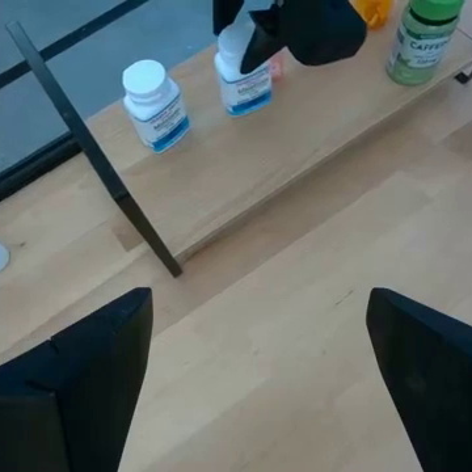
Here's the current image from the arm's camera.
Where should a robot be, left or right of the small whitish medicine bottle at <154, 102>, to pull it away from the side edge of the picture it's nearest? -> right
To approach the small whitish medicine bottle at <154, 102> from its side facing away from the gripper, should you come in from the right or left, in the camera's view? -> left
